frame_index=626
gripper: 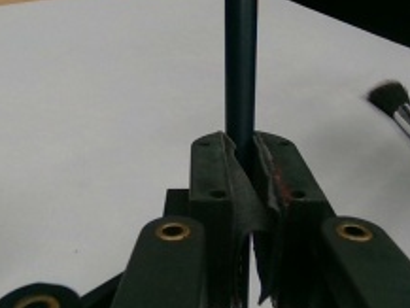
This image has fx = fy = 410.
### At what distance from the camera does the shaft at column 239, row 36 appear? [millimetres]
85

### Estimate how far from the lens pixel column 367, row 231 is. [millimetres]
70

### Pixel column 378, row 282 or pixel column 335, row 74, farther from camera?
pixel column 335, row 74

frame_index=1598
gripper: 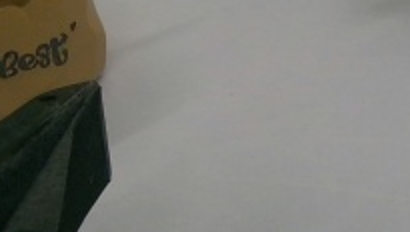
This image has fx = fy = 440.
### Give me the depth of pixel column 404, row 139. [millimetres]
197

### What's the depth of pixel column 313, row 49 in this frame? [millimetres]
246

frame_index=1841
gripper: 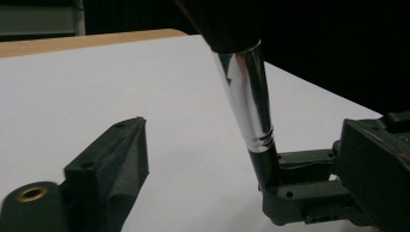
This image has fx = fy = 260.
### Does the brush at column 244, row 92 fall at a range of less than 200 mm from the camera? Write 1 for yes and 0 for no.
1

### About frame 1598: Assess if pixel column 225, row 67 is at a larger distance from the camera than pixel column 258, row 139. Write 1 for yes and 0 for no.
1

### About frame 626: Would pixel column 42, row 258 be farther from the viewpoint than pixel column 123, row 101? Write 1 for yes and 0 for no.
0

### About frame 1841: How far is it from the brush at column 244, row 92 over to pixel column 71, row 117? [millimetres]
220

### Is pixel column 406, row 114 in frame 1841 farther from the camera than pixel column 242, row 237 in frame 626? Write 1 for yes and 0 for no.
1

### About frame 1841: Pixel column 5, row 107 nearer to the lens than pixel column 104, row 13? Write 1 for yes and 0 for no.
1

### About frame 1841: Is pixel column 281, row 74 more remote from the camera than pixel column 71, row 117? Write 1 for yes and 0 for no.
1

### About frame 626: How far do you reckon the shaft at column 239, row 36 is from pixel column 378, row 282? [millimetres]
53

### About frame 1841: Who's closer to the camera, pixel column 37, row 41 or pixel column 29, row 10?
pixel column 37, row 41

